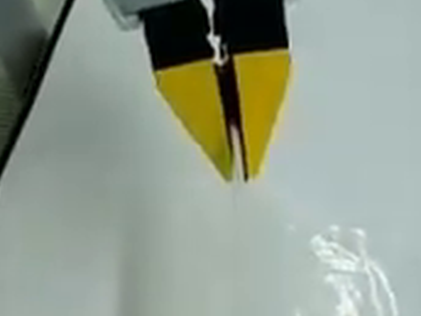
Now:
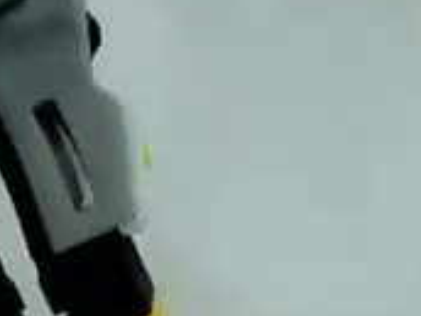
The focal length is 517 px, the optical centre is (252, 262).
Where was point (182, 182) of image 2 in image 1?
[305, 65]
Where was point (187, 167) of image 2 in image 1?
[310, 56]
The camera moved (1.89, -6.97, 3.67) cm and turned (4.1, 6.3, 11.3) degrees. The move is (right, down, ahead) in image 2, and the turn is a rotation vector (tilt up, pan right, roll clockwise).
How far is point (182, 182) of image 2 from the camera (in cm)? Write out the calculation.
In image 1: (305, 65)
Lens distortion: too large to triangulate
Depth by eye ~ 34.2 cm
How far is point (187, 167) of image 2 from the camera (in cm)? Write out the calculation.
In image 1: (310, 56)
Lens distortion: too large to triangulate
Depth by eye ~ 35.5 cm
